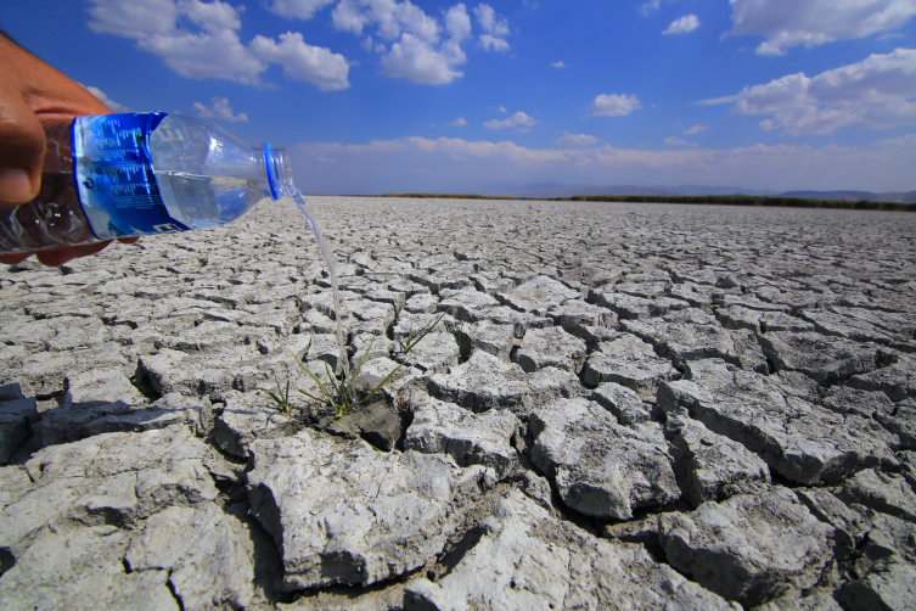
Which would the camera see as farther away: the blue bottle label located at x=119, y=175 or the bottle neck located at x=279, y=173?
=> As for the blue bottle label located at x=119, y=175 and the bottle neck located at x=279, y=173, the farther away is the bottle neck.
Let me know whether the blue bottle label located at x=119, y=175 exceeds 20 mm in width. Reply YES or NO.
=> YES
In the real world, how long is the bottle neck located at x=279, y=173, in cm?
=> The true length of the bottle neck located at x=279, y=173, not its pixel size, is 3.5 cm.
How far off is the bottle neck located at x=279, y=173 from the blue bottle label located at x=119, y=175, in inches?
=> The distance of the blue bottle label located at x=119, y=175 from the bottle neck located at x=279, y=173 is about 3.4 in.
